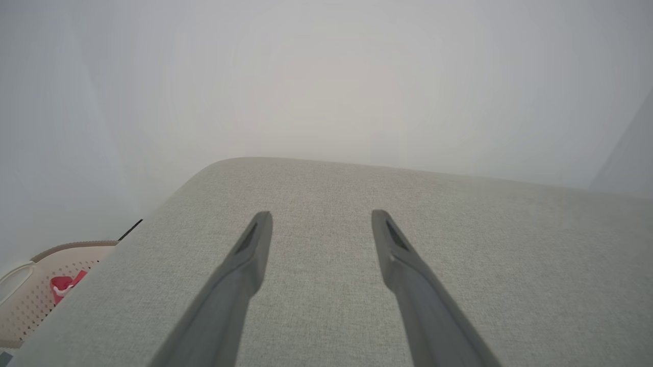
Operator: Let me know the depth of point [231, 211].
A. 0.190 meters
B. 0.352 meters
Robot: B. 0.352 meters
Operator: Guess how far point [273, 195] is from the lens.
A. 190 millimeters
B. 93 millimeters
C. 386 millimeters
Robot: C. 386 millimeters
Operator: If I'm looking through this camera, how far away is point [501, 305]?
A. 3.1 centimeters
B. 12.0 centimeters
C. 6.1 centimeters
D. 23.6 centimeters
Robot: D. 23.6 centimeters
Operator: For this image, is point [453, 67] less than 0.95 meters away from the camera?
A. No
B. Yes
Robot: B. Yes
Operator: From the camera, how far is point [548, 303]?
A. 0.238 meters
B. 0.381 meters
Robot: A. 0.238 meters
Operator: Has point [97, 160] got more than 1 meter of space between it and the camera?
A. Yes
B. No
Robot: B. No
